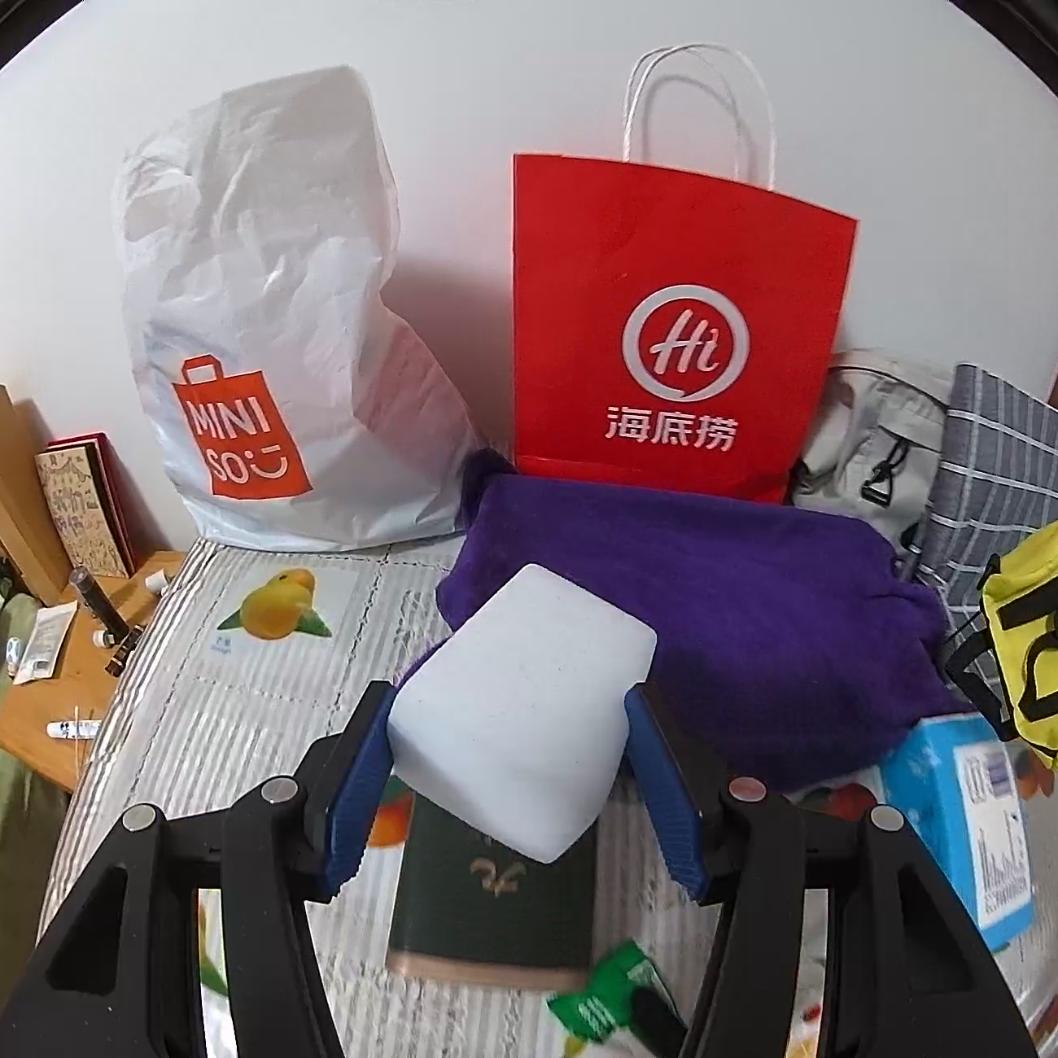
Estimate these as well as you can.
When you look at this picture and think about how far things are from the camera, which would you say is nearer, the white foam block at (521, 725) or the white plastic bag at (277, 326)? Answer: The white foam block is closer to the camera.
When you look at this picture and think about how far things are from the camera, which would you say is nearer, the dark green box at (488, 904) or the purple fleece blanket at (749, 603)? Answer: The dark green box is closer to the camera.
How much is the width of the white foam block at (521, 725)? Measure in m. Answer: Roughly 0.049 metres.
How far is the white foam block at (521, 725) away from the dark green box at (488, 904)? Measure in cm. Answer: Around 11.2 centimetres.
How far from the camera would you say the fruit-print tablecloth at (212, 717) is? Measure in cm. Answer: Looks like 27.0 centimetres.
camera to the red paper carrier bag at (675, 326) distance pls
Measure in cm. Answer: It's 28.2 centimetres away.
